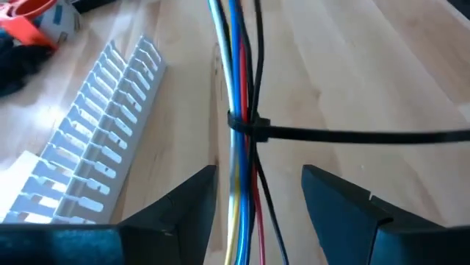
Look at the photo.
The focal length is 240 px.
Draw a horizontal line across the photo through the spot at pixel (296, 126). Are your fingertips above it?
No.
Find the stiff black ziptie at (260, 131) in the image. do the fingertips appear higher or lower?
The fingertips are lower in the image.
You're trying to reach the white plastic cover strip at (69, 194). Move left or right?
Left!
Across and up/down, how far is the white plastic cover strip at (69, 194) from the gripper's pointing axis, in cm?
Shift 12.8 cm to the left and 4.1 cm down.
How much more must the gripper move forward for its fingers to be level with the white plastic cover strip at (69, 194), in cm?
Looks like 4.4 cm.
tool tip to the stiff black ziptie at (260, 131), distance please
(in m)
Roughly 0.029 m.
